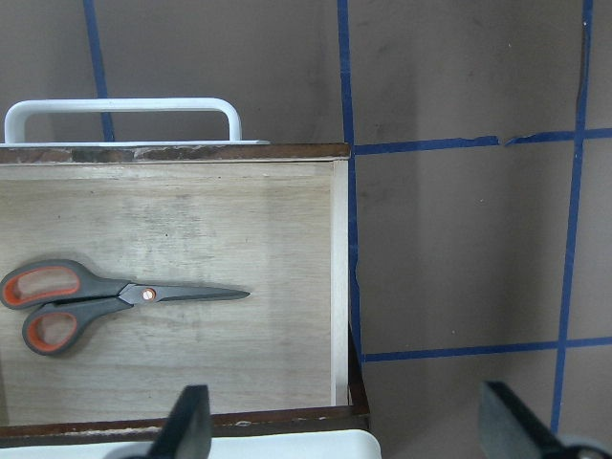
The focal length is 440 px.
From the wrist camera, does the scissors show up left or right of the gripper? Answer in a sentence. Answer: I'm going with left.
How far is the white handle in front of your fingers, counting only the gripper's forward direction? Answer in a sentence. Answer: I'd say 6.6 in.
To get my fingers lined up with the white handle, which way and how far do I move sideways? Tell me briefly. Answer: Probably 8.5 in to the left.
would 20 in of forward travel leave the gripper short of the scissors
Reply YES or NO. Answer: NO
